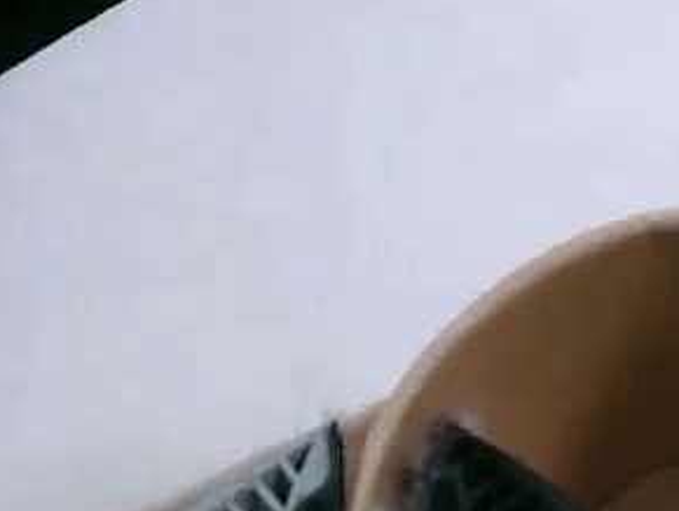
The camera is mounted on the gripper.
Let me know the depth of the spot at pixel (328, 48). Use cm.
Its depth is about 35.0 centimetres.
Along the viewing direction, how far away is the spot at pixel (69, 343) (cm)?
Somewhere near 33.1 centimetres.
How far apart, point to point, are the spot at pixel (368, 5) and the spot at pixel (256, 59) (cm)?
Close to 4.1 centimetres.
